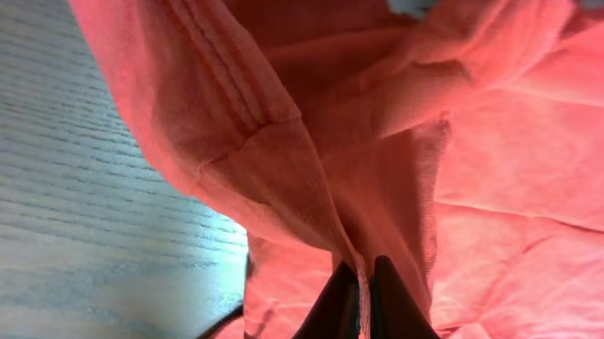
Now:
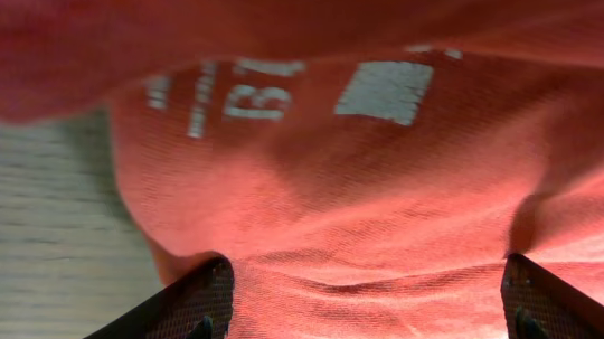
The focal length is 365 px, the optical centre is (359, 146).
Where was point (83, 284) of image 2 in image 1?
[157, 197]
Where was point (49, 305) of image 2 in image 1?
[135, 211]
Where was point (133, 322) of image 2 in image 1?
on the gripper
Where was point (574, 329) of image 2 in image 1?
on the gripper
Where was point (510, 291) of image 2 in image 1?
on the gripper
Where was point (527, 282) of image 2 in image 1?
on the gripper
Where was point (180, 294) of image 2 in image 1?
on the gripper
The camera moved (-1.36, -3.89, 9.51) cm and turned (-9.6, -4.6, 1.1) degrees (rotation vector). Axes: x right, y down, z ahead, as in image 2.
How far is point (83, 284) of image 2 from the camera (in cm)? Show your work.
Same point in image 1: (157, 197)
Lens distortion: small
Without the rotation = (157, 197) rotated by (9.6, 4.6, -1.1) degrees = (196, 138)
Disparity in y = 138 - 284 = -146 px
Pixels from centre = 138 - 146 = -8 px
Depth = (focal length * move down - pixels from centre * move ahead) / disparity = (365 * (-3.89) - (-8) * 9.51) / (-146) = (-1419.85 - (-76.08)) / (-146) = -1343.77 / (-146) = 9.2 cm
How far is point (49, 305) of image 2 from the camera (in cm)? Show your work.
Same point in image 1: (135, 211)
Lens distortion: small
Without the rotation = (135, 211) rotated by (9.6, 4.6, -1.1) degrees = (177, 151)
Disparity in y = 151 - 305 = -154 px
Pixels from centre = 151 - 146 = 5 px
Depth = (focal length * move down - pixels from centre * move ahead) / disparity = (365 * (-3.89) - 5 * 9.51) / (-154) = (-1419.85 - 47.55) / (-154) = -1467.4 / (-154) = 9.5 cm
